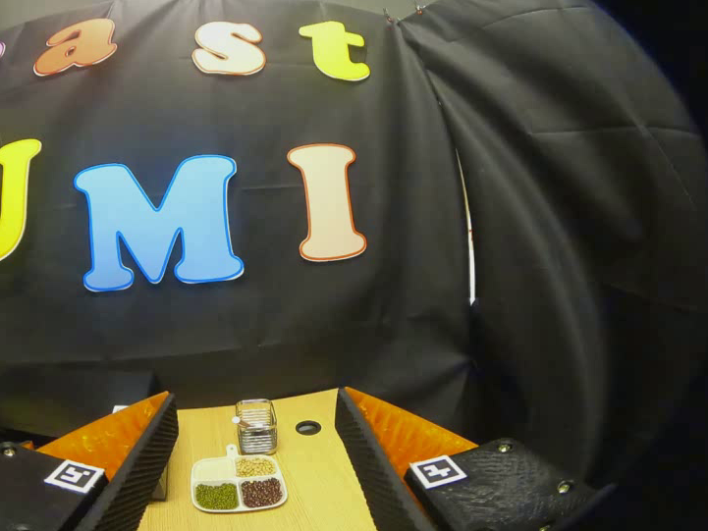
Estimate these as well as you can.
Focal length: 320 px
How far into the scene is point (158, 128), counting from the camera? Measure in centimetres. 48.3
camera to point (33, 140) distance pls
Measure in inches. 13.2
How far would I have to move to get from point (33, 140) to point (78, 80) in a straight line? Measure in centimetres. 19.0
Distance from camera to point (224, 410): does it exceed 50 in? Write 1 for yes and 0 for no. 0
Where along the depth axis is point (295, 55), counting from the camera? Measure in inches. 24.3
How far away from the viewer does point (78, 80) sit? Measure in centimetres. 36.5
